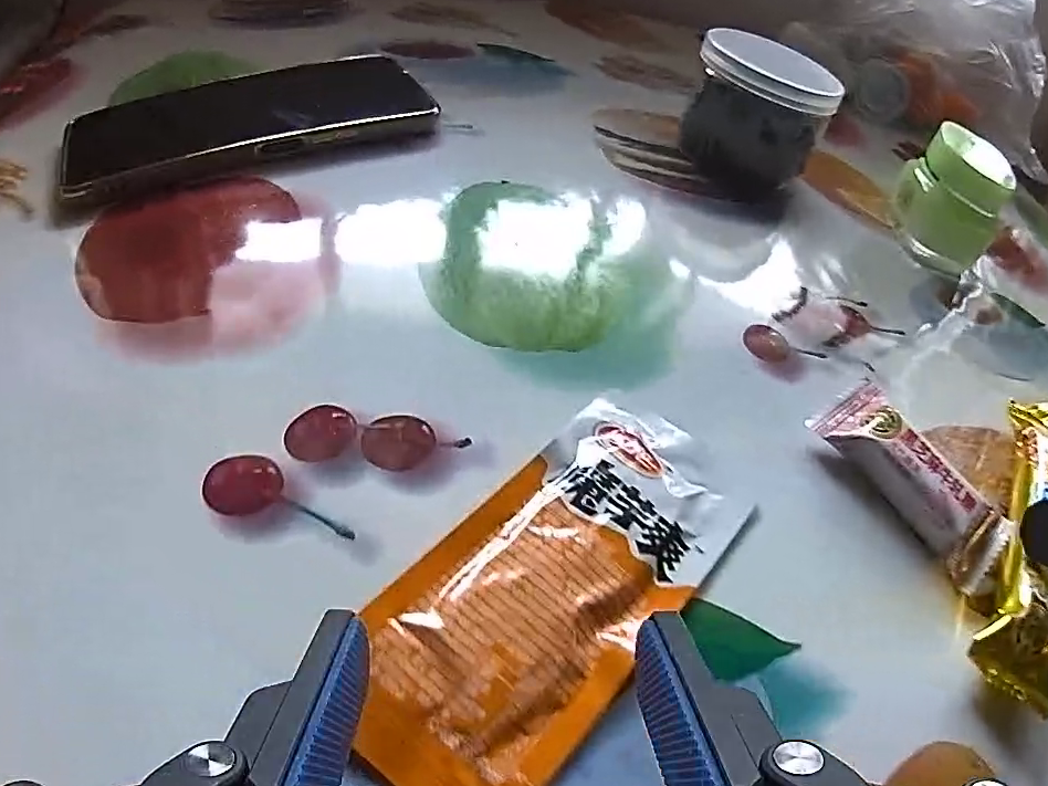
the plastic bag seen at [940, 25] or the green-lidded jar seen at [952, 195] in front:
the green-lidded jar
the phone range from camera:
9.4 inches
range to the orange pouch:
5.6 inches
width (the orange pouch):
2.1 inches
